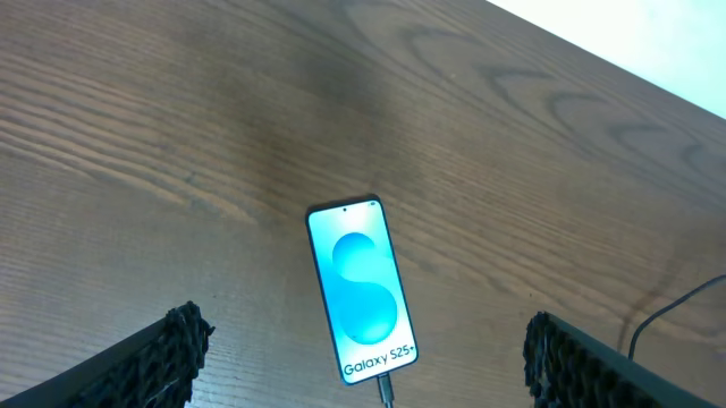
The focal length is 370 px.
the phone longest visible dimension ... 0.160 metres.
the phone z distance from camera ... 0.335 metres.
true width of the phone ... 0.073 metres.
